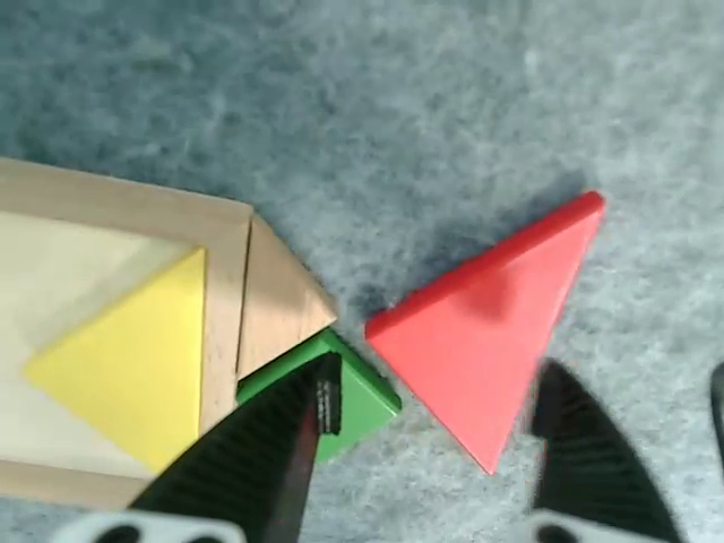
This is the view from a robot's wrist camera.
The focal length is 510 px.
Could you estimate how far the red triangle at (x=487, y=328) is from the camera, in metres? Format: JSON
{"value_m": 0.134}
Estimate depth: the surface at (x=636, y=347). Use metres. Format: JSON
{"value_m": 0.147}
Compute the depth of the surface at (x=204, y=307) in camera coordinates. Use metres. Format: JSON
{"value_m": 0.132}
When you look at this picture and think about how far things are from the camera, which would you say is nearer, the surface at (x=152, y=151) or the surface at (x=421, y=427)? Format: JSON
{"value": "surface at (x=152, y=151)"}
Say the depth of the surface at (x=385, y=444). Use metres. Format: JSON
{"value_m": 0.169}
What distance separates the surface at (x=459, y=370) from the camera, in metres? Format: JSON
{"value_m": 0.142}
